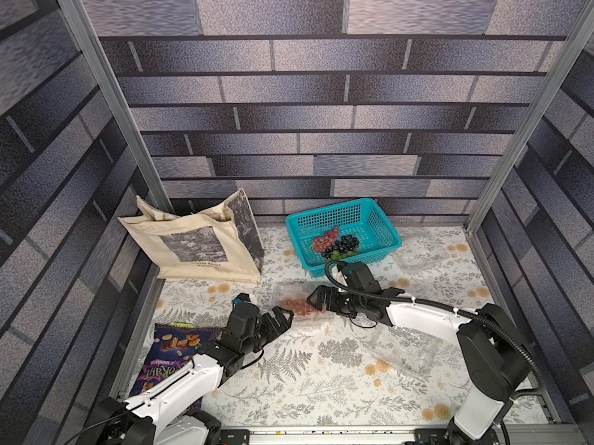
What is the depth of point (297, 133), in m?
0.99
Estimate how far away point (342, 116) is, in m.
0.95
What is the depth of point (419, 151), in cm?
104.2
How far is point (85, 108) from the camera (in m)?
0.78
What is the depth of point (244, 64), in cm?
83.2
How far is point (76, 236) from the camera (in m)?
0.74
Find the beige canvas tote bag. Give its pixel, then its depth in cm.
(224, 242), 94.9 cm
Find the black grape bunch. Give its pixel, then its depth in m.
(346, 243), 1.133 m
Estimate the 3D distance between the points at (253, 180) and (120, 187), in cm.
41.8
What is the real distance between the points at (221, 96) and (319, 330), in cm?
74.8
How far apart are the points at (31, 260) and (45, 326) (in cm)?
14.4
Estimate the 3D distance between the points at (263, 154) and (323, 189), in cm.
25.5
